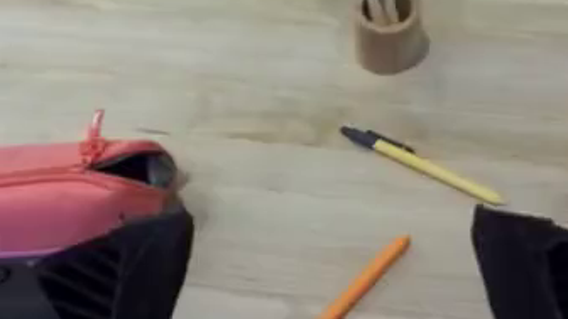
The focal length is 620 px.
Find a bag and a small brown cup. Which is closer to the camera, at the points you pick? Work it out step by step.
Bag: at (10, 201), depth ≈ 43.8 cm
Small brown cup: at (391, 46), depth ≈ 52.5 cm
Compare the depths: 43.8 < 52.5
Answer: bag
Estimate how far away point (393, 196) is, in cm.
50.1
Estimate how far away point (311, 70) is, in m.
0.566
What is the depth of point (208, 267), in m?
0.483
